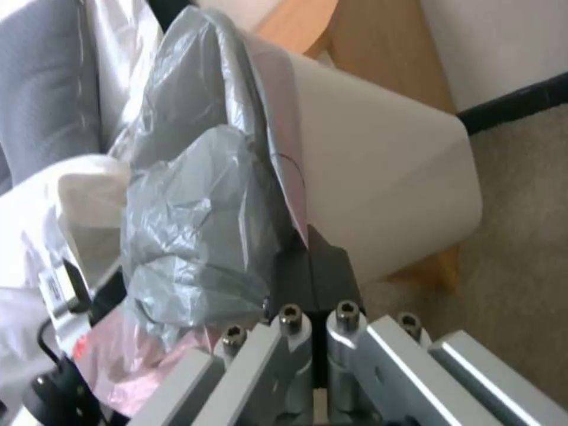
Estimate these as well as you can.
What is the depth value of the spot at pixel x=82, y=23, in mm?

648 millimeters.

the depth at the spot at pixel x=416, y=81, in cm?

The spot at pixel x=416, y=81 sits about 51.0 centimeters away.

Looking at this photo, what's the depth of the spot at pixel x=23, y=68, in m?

0.605 meters or so.

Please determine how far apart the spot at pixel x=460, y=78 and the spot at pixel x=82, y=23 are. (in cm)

Best guess: 85.4 centimeters.

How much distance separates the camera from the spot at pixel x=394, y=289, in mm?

About 630 millimeters.

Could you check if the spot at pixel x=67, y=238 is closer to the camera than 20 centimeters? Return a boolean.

false

